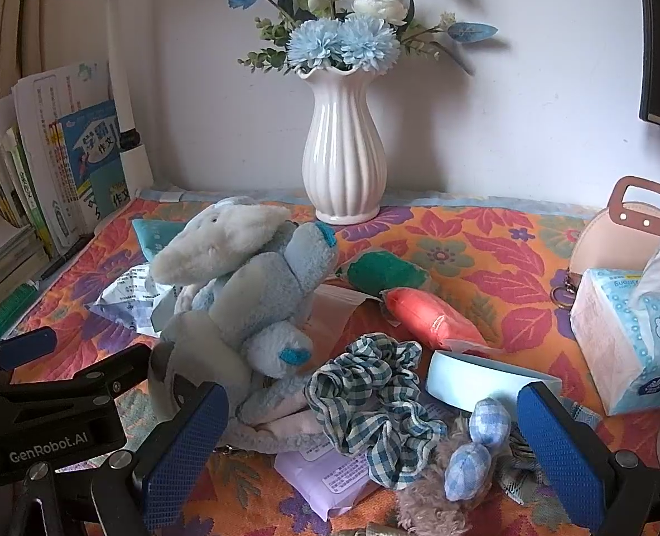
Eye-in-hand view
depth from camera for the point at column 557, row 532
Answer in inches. 3.8
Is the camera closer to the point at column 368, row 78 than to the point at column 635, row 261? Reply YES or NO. NO
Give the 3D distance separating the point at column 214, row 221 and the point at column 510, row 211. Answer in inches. 12.9
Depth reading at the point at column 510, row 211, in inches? 14.2
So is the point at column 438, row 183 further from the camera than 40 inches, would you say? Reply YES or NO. NO
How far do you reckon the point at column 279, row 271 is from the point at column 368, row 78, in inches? 9.7
